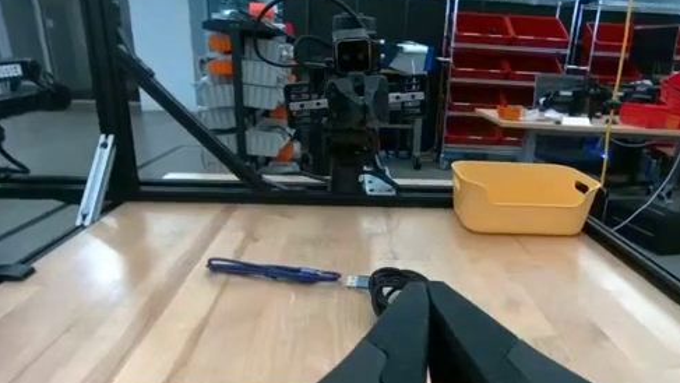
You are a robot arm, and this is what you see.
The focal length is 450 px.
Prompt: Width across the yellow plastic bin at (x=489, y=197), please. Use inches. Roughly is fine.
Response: 8 inches

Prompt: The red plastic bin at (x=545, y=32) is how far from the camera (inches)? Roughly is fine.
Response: 164 inches

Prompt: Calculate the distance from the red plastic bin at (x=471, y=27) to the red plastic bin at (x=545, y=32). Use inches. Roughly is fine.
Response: 27 inches

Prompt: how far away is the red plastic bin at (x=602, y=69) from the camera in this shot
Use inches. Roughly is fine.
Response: 171 inches

